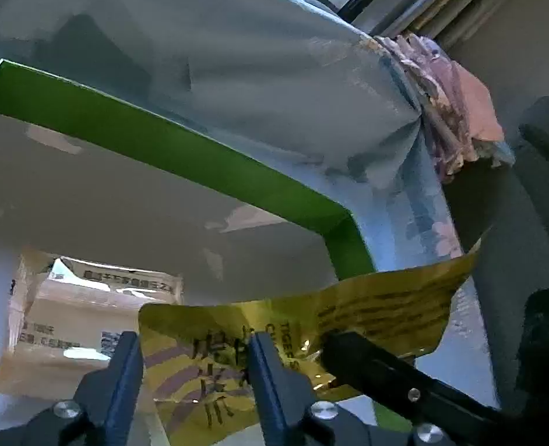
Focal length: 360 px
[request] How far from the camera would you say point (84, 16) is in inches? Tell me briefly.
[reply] 10.8 inches.
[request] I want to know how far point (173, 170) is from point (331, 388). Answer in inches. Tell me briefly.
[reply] Just about 6.2 inches.
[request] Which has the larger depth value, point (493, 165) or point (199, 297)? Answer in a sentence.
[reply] Point (493, 165) is farther.
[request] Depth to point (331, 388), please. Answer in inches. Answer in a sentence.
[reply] Its depth is about 5.3 inches.
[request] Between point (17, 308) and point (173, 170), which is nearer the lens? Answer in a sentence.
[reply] Point (17, 308) is closer.
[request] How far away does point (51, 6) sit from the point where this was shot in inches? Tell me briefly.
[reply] Close to 9.8 inches.
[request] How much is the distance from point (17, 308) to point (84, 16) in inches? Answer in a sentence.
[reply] That's roughly 11.8 inches.
